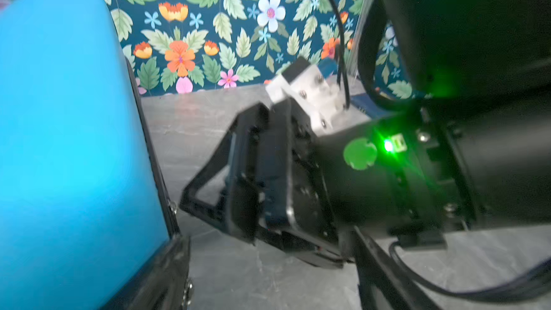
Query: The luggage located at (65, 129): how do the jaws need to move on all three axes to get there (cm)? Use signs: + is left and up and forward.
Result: (7.8, 5.0, 1.0)
